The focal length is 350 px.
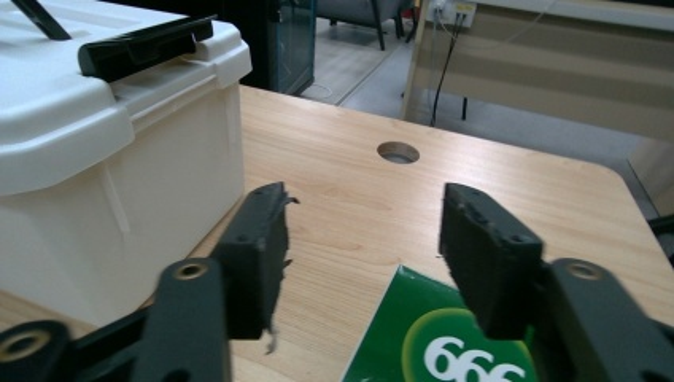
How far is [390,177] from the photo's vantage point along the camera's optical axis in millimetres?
358

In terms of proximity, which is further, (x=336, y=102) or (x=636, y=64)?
(x=336, y=102)

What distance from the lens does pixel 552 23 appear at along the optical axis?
115.3 centimetres

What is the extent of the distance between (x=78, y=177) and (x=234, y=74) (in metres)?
0.114

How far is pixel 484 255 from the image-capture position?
2.94 inches

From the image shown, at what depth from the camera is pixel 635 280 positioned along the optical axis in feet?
0.884

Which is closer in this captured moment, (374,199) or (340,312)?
(340,312)

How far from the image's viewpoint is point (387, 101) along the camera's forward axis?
2061 millimetres

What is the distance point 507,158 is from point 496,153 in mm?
14

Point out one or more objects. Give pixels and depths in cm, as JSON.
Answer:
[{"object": "green box", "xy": [414, 341], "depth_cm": 13.5}]

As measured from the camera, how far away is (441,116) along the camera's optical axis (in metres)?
1.964

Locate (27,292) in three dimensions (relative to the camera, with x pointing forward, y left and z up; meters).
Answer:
(0.205, 0.184, -0.061)

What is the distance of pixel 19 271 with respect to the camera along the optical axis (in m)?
0.187

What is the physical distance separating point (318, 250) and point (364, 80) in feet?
7.164

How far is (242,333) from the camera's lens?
0.073 meters

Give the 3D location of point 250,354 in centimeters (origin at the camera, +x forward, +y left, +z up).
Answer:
(20.3, 5.1, -9.6)

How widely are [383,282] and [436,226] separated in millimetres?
82
